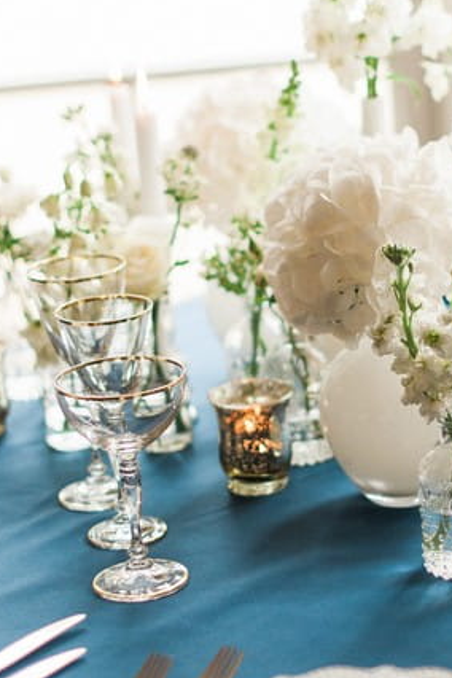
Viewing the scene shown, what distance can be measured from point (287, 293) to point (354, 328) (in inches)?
2.4

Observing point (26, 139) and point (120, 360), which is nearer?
point (120, 360)

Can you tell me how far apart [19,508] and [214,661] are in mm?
409

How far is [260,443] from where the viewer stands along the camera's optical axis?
149 centimetres

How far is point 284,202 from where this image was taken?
1.32 m

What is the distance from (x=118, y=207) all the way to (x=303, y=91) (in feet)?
0.73

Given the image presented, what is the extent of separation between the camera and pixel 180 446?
1642 millimetres

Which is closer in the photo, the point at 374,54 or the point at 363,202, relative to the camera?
the point at 363,202

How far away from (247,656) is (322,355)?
44 cm

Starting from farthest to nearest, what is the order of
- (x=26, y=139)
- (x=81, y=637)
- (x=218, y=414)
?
1. (x=26, y=139)
2. (x=218, y=414)
3. (x=81, y=637)

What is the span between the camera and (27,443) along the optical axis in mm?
1712

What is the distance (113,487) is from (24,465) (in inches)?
5.6

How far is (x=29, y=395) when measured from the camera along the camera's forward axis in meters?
1.84

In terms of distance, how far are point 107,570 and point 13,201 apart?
1.45 ft

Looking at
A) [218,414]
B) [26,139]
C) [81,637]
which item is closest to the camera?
[81,637]

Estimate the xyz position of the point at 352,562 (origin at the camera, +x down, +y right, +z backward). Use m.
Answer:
(0.18, 0.10, -1.34)

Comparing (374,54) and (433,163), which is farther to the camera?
(374,54)

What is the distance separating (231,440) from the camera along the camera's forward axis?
150cm

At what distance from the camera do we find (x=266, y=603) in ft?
4.19

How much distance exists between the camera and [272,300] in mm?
1567

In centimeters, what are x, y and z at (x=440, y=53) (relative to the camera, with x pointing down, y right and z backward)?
(-29, 21, -166)

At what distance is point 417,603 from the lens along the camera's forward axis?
49.1 inches

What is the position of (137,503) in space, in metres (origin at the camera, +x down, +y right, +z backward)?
(0.13, -0.07, -1.33)
